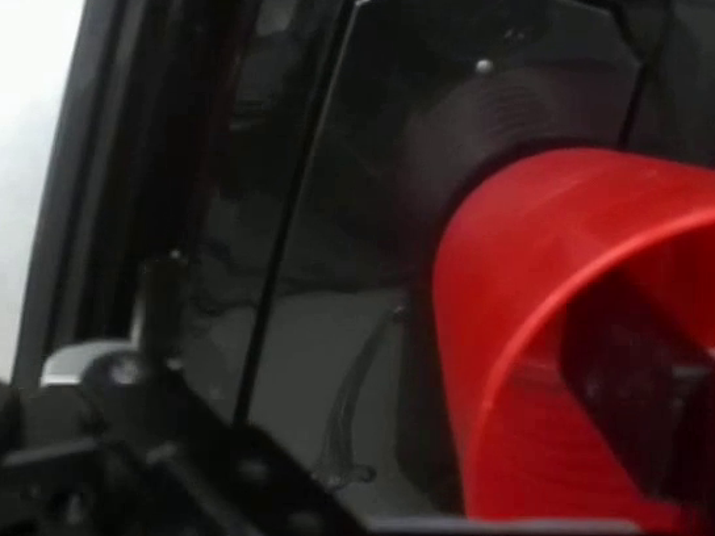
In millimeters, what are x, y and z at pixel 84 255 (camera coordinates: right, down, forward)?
(-55, -2, 190)

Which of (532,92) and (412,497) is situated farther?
(412,497)

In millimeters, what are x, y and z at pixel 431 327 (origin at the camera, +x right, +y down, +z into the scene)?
(17, 14, 231)

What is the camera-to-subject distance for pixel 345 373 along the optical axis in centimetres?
23.4

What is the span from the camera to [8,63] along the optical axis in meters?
0.210

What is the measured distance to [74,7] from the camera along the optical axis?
0.678ft

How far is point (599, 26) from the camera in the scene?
208 millimetres

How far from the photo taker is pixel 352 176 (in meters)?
0.218

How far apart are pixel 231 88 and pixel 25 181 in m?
0.056

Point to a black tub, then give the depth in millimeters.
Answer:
(117, 70), 176 millimeters

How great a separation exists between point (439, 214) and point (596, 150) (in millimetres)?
38

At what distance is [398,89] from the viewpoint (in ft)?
0.694

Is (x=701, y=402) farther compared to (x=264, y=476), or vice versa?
(x=701, y=402)

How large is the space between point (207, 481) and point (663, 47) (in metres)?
0.154

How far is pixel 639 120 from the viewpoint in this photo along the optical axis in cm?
21.5

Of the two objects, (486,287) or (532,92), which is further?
(532,92)

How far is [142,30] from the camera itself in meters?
0.176

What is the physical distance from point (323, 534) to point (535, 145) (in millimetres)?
146
